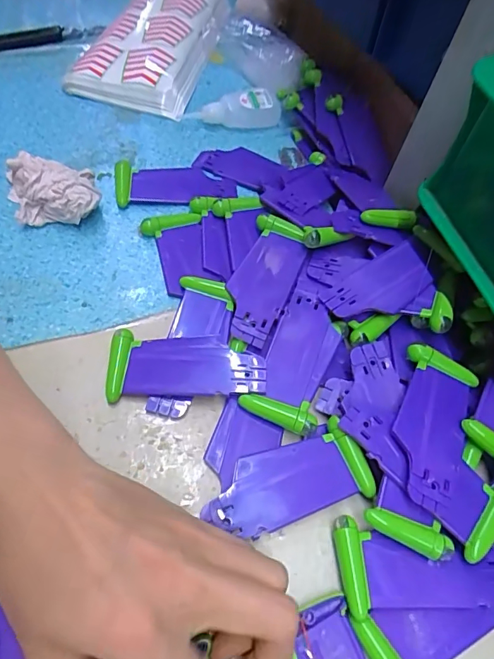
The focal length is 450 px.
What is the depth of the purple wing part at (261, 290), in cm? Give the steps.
Edge pixels: (289, 222), (235, 338)
Real size ≈ 8.1 cm
Size in the image = √((289 - 235)² + (338 - 222)²) = 128 px
Distance from the camera = focal length · real size / size in the image = 450 · 8.1 / 128 = 28.5 cm
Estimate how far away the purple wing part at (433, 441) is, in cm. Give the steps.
Edge pixels: (433, 348), (443, 522)
Real size ≈ 9.4 cm
Size in the image = √((443 - 433)² + (522 - 348)²) = 174 px
Distance from the camera = focal length · real size / size in the image = 450 · 9.4 / 174 = 24.3 cm
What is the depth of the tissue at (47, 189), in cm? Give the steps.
Edge pixels: (8, 195), (100, 195)
Real size ≈ 6.4 cm
Size in the image = 100 - 8 = 92 px
Distance from the camera = focal length · real size / size in the image = 450 · 6.4 / 92 = 31.3 cm
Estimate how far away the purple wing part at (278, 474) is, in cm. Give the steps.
Edge pixels: (201, 516), (366, 459)
Real size ≈ 9.0 cm
Size in the image = √((366 - 201)² + (516 - 459)²) = 175 px
Distance from the camera = focal length · real size / size in the image = 450 · 9.0 / 175 = 23.1 cm
